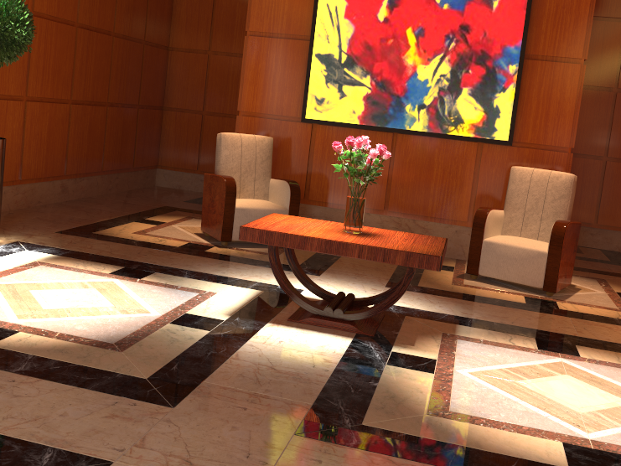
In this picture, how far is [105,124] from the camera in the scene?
27.6ft

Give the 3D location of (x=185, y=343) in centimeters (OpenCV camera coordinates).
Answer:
(-64, 56, 382)

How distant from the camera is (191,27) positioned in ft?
31.7

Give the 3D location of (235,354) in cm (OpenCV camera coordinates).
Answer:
(-37, 60, 375)

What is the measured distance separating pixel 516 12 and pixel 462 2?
0.49 m

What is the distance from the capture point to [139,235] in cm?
651

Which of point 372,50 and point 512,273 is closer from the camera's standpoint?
point 512,273

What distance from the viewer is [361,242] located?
4240 mm

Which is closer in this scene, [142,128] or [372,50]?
[372,50]

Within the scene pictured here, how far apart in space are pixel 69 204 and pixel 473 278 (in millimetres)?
4217

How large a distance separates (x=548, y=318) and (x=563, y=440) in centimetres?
215

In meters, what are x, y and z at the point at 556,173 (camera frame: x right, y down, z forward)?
(2.07, -0.51, 6.32)

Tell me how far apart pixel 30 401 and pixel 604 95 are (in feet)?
25.1

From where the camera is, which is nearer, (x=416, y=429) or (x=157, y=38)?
(x=416, y=429)

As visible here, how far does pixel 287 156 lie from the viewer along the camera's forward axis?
7.36 meters

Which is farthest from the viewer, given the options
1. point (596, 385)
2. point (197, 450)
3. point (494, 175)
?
point (494, 175)

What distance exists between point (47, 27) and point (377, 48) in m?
3.20

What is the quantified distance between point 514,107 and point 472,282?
1746 millimetres

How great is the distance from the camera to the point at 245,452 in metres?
2.73

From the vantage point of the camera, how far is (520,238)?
6.22 meters

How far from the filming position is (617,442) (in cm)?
323

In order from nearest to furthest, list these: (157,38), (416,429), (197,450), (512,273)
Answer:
(197,450) < (416,429) < (512,273) < (157,38)

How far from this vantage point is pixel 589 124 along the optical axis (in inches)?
345
